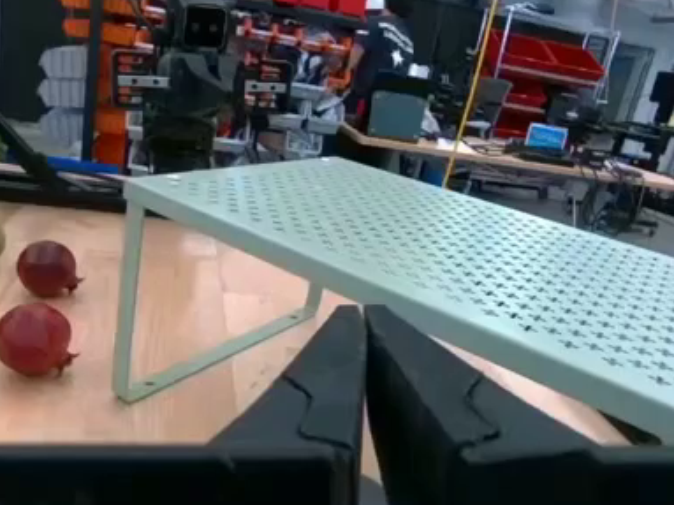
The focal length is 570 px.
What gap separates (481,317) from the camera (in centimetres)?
23.7

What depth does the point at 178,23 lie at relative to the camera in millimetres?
558

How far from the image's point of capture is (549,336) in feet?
0.76

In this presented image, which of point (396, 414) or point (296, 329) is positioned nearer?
point (396, 414)

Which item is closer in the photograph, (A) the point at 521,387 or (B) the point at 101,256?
(A) the point at 521,387

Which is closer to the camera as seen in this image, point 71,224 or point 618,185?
point 71,224

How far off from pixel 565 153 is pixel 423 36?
198.8cm

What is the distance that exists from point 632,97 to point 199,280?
17.179 feet

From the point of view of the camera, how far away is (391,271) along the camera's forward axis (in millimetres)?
263

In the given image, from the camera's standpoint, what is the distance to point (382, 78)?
2.35m

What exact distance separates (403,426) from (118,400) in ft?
1.11

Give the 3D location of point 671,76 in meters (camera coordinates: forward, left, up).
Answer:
(4.612, -2.656, 1.406)

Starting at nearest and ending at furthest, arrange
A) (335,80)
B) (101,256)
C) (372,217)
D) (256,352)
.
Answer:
1. (372,217)
2. (256,352)
3. (101,256)
4. (335,80)

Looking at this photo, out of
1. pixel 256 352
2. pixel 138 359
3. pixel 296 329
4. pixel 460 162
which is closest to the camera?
pixel 138 359

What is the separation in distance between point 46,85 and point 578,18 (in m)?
4.18

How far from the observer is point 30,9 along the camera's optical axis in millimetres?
3224

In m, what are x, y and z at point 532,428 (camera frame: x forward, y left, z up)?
(0.062, -0.021, -0.019)

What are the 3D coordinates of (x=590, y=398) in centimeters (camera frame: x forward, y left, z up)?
(21.3, -9.1, -5.3)

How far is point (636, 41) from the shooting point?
4824 millimetres

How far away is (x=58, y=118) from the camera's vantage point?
2608 mm

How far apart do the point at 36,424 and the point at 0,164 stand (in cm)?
48.4

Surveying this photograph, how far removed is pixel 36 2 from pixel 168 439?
3693 mm

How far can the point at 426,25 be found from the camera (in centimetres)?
432.7
